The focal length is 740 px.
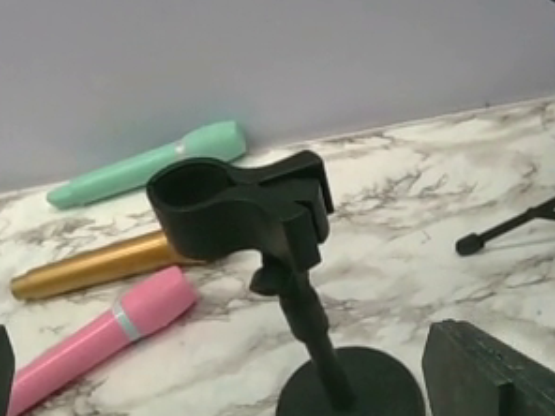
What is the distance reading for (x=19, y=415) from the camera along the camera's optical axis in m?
0.63

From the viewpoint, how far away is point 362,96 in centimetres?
76.5

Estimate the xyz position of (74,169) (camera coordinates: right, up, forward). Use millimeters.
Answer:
(-244, 46, 876)

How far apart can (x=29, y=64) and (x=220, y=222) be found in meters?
0.48

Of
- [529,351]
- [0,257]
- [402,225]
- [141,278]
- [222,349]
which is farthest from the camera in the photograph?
[0,257]

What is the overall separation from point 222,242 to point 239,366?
23.5 cm

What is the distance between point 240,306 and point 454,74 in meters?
0.31

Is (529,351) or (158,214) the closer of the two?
(158,214)

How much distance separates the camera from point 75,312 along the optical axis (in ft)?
2.33

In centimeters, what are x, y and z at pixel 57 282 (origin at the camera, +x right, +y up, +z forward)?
(-21.9, -7.4, 71.9)

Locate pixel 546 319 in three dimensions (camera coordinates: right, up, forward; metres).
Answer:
(0.200, -0.084, 0.553)

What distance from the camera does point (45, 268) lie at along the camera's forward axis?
0.72 m

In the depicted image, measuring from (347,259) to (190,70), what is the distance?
265 mm

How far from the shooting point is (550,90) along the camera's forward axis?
73.8 cm

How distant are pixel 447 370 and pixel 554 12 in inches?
24.69

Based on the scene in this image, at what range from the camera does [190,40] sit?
73.9cm

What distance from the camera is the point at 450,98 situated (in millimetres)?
756

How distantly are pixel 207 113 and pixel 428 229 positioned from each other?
282mm

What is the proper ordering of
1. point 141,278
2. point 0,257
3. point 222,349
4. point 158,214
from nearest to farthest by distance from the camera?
point 158,214 → point 222,349 → point 141,278 → point 0,257

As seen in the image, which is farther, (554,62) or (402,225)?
(554,62)

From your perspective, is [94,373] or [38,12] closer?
[94,373]

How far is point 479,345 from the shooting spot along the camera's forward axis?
0.12m

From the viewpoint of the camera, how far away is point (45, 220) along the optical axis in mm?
836
